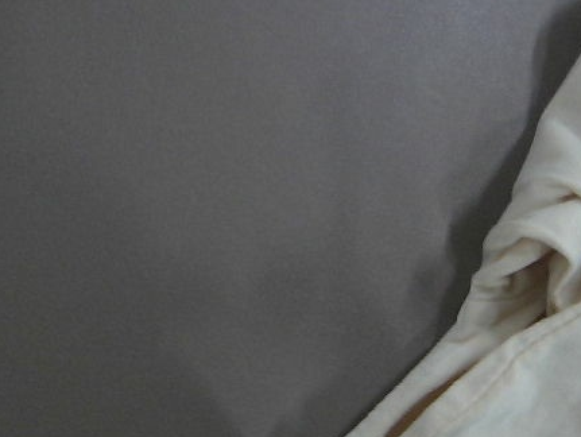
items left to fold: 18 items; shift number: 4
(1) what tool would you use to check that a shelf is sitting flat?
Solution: a spirit level
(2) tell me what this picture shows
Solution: it shows a crumpled piece of pale fabric at the right edge of a plain grey surface.
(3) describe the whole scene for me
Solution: a plain, dull grey surface fills most of the view. some wrinkled cream fabric with folds and a seam comes in from the right and the bottom right corner. the light is dim, and there are soft shadows on the surface.
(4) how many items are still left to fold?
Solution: 18 items
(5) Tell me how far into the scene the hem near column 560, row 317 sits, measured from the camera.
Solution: Close to 6.2 in.
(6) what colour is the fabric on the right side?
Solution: cream or off-white
